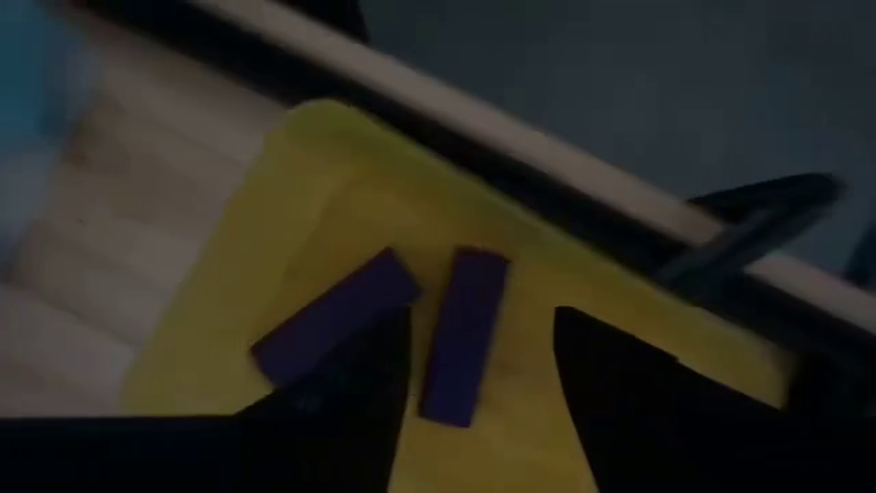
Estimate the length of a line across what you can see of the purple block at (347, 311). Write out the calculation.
Physical size ~ 7.4 cm
Edge pixels: (262, 372), (406, 269)
Apparent size = sqrt((406 - 262)**2 + (372 - 269)**2) = 177 px
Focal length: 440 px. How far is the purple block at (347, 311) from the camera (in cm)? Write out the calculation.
Distance = focal length * physical size / apparent size = 440 * 7.4 / 177 = 18.4 cm
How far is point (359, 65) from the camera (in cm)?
19.0
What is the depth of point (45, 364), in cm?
20.1
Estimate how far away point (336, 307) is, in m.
0.187
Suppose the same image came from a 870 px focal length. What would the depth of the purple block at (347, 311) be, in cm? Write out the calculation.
Distance = focal length * physical size / apparent size = 870 * 7.4 / 177 = 36.4 cm
